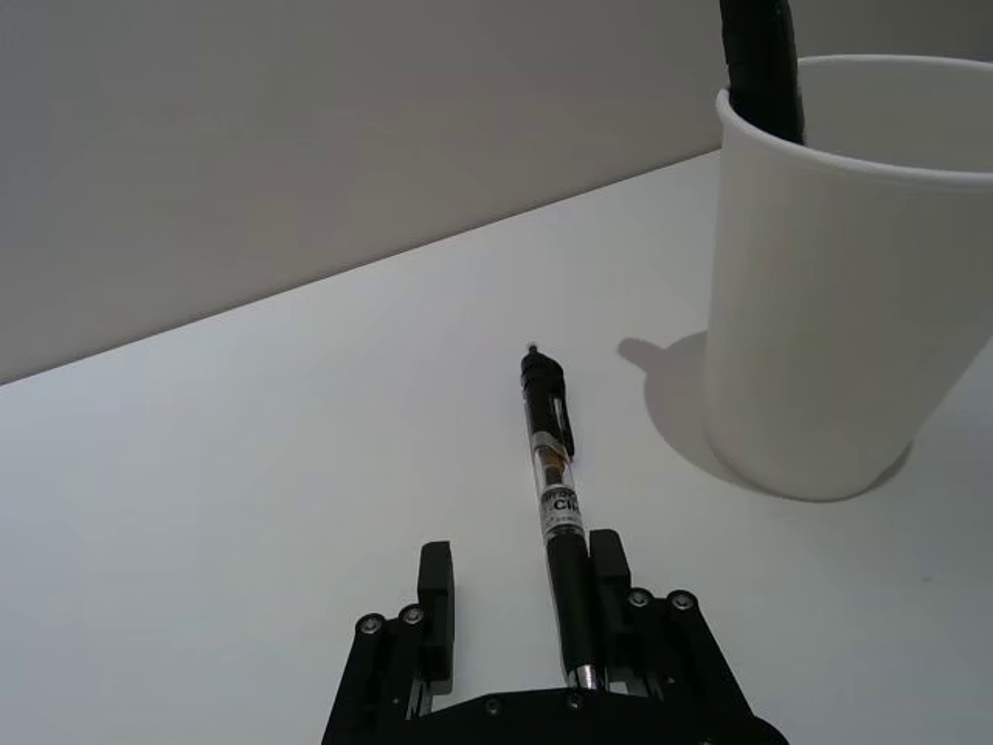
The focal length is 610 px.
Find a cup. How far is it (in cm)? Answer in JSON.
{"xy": [854, 283], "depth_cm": 13.9}
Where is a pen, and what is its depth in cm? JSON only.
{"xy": [543, 379], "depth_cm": 23.5}
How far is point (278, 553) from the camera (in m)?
0.198
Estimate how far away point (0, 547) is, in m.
0.197
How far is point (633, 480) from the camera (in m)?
0.217
